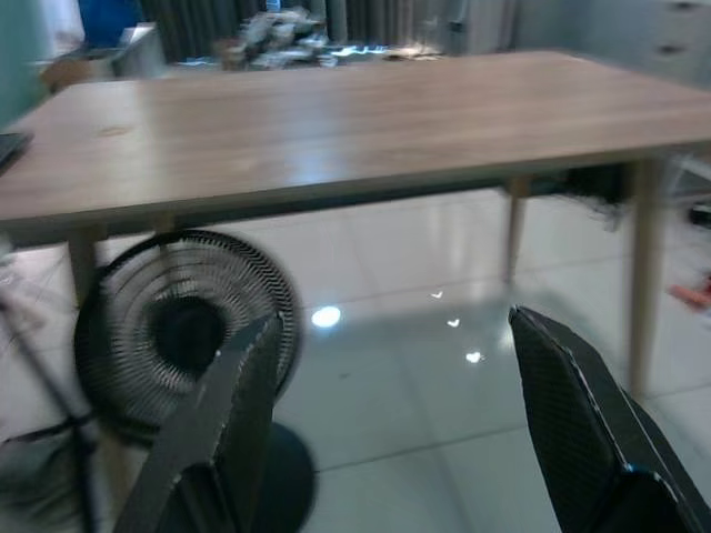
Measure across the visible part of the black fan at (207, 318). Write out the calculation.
Real size ≈ 27.3 cm
Endpoints: (77, 368), (290, 287)
Apparent size = √((290 − 77)² + (368 − 287)²) = 228 px
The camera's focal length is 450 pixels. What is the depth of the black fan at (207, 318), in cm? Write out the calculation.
Distance = focal length × real size ÷ apparent size = 450 × 27.3 ÷ 228 = 53.9 cm
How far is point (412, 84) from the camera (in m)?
0.76
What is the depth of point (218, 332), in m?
0.58
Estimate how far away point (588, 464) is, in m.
0.07
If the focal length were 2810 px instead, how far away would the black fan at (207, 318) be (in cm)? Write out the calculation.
Distance = focal length × real size ÷ apparent size = 2810 × 27.3 ÷ 228 = 336.5 cm
